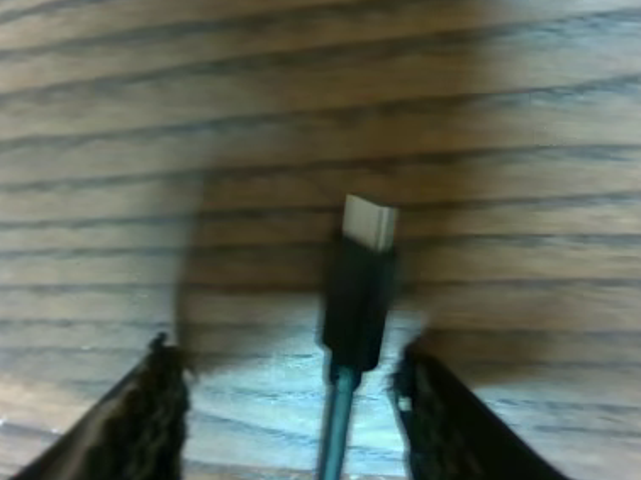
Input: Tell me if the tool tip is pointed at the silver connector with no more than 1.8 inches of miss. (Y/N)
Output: Y
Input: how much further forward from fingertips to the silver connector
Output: about 0.3 inches
